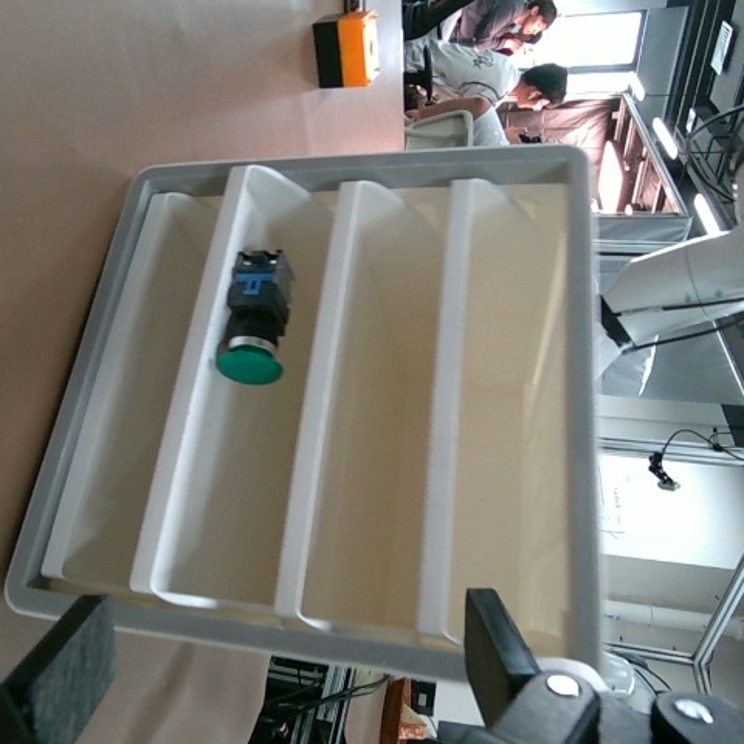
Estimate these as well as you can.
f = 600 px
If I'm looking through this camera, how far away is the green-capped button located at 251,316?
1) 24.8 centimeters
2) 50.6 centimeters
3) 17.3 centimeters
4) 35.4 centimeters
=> 4) 35.4 centimeters
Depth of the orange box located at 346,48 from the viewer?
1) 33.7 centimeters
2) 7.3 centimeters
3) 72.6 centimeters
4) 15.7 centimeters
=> 3) 72.6 centimeters
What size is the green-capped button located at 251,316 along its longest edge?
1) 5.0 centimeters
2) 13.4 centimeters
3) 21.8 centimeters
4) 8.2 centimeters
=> 4) 8.2 centimeters
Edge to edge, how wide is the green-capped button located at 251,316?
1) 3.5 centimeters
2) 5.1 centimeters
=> 1) 3.5 centimeters
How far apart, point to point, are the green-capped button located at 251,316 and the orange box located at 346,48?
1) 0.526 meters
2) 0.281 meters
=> 1) 0.526 meters
